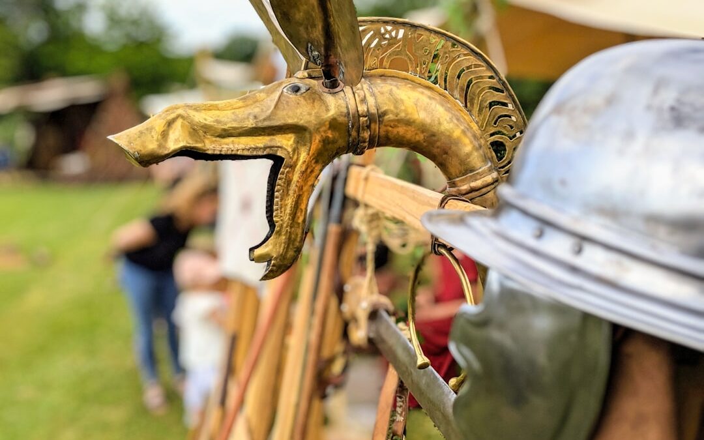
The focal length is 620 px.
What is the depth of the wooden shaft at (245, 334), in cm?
250.0
